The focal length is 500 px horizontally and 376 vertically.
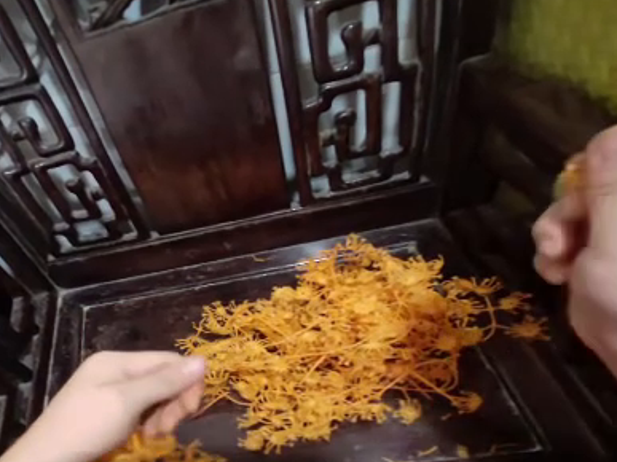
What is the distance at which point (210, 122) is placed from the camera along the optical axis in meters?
0.59

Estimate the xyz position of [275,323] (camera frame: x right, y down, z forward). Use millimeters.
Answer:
(-30, 124, 538)

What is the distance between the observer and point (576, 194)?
0.27 m

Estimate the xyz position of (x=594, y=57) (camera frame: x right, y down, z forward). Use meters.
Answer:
(0.217, -0.166, 0.561)

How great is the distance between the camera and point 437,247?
0.72 metres

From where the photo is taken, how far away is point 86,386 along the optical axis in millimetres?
242

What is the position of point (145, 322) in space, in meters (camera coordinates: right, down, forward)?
(-0.210, 0.149, 0.634)

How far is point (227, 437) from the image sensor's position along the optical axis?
18.37 inches

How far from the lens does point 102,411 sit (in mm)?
226

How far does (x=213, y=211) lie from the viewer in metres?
0.65

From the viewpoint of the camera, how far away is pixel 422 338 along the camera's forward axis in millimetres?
521

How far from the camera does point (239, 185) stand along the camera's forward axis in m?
0.65
